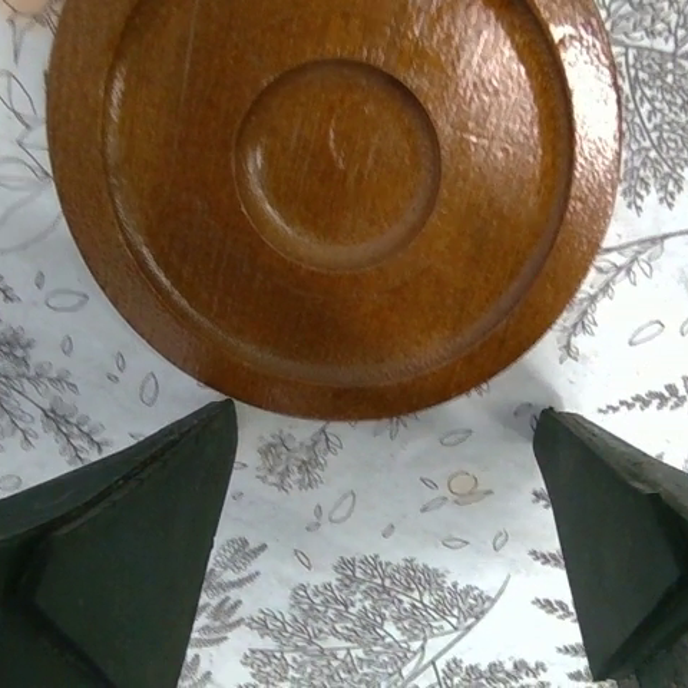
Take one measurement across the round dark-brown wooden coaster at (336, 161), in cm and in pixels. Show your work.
Actual size ~ 10.9 cm
Edges: (65, 209), (611, 209)
Size in pixels = 611 - 65 = 546 px
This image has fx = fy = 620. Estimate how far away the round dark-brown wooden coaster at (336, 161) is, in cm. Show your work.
Distance from the camera = focal length * actual size / size in pixels = 620 * 10.9 / 546 = 12.4 cm
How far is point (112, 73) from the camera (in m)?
0.114
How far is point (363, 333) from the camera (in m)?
0.135
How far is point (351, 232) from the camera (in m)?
0.128
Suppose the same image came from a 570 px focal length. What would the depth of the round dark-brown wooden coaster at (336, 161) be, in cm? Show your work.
Distance from the camera = focal length * actual size / size in pixels = 570 * 10.9 / 546 = 11.4 cm
